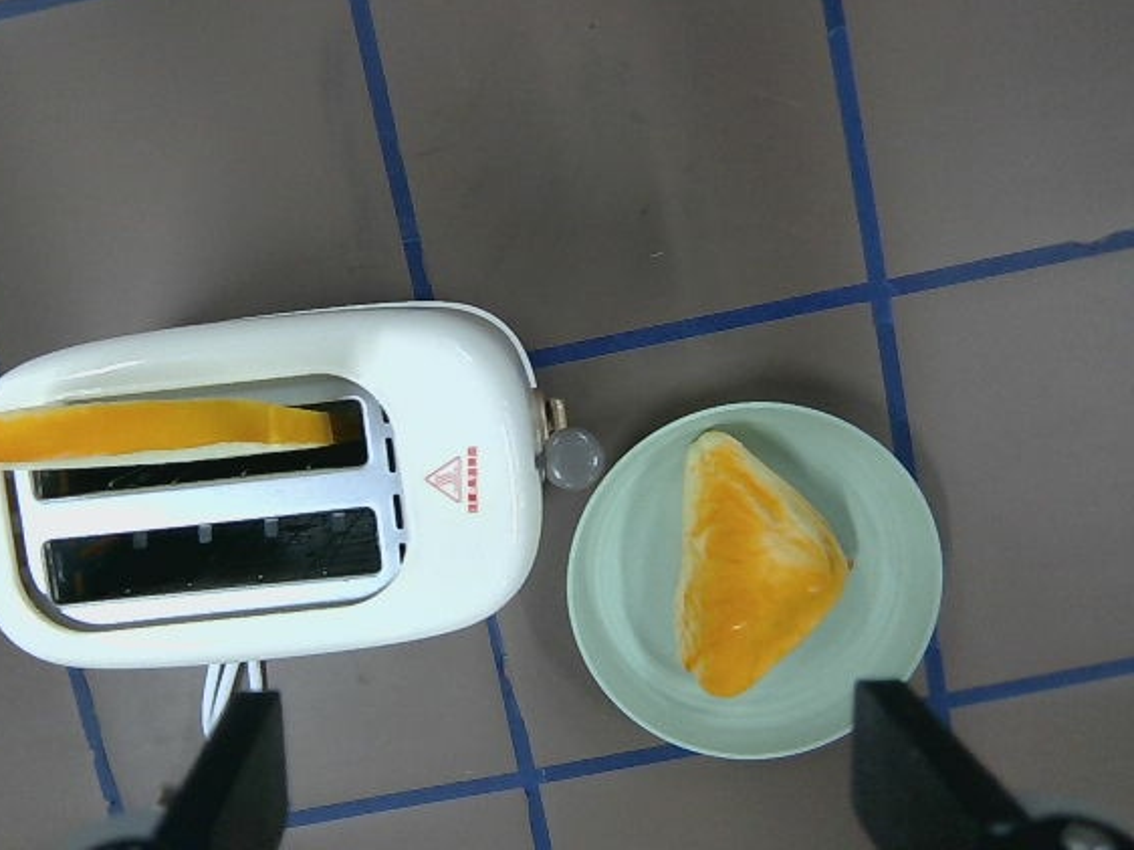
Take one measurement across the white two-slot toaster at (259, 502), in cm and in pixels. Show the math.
Actual span ≈ 13.0 cm
Edge pixels: (238, 321), (278, 656)
Span in pixels = √((278 - 238)² + (656 - 321)²) = 337 px
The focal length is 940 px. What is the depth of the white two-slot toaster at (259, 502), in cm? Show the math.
Depth = focal length × actual span / span in pixels = 940 × 13.0 / 337 = 36.3 cm
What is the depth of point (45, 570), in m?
0.367
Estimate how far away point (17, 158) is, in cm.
50.3
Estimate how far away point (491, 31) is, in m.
0.488
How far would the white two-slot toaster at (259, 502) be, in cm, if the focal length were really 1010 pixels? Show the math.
Depth = focal length × actual span / span in pixels = 1010 × 13.0 / 337 = 39.0 cm
